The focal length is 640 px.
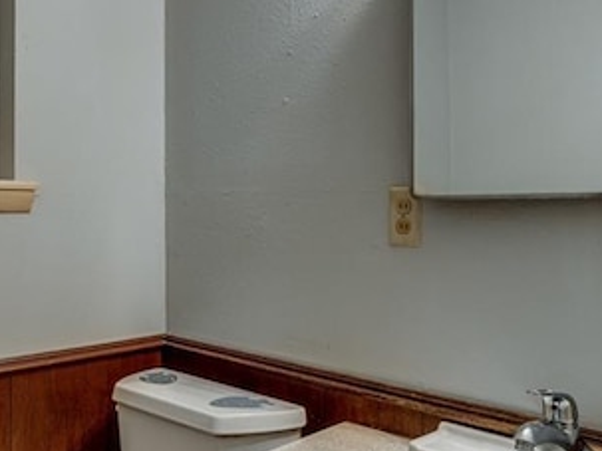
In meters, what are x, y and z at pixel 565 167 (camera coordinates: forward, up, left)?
(1.02, 0.09, -0.40)

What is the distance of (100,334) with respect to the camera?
1.56 metres

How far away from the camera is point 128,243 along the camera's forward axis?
5.32 feet

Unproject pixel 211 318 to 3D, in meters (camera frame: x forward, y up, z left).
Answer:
(1.58, -0.23, 0.23)

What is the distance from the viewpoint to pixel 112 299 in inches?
62.5

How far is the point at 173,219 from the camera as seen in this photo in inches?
66.2

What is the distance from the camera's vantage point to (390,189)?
1237 mm

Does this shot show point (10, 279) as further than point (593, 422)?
Yes

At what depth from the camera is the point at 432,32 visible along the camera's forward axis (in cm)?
117

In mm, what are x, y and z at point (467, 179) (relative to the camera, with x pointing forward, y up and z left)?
(1124, 77, -281)

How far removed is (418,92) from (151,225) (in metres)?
0.82

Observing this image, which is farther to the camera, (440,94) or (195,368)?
(195,368)

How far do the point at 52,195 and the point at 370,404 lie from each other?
86cm

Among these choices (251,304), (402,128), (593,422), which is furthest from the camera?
(251,304)

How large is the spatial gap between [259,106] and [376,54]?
12.8 inches

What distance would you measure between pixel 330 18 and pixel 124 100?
23.6 inches

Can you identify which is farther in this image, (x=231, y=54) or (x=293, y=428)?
(x=231, y=54)

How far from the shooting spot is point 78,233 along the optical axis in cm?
152

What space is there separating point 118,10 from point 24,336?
839 millimetres

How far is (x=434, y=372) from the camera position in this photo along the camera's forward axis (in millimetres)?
1175

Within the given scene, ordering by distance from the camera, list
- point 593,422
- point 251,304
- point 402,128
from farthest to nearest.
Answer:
1. point 251,304
2. point 402,128
3. point 593,422

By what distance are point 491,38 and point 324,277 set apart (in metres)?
0.55

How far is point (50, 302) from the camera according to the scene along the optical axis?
58.0 inches
